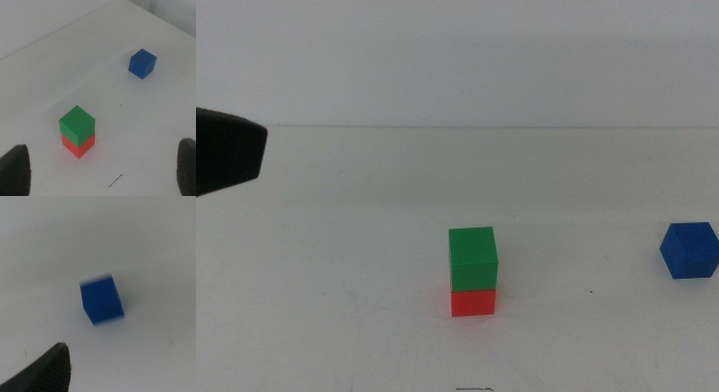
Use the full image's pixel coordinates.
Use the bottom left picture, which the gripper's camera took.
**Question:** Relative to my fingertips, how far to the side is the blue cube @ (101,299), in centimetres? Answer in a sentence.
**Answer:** The side offset from the fingertips to the blue cube @ (101,299) works out to 3.6cm to the left.

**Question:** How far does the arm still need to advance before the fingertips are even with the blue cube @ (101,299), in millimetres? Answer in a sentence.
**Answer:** In the gripper's forward direction, the gap from the tips to the blue cube @ (101,299) measures 218mm.

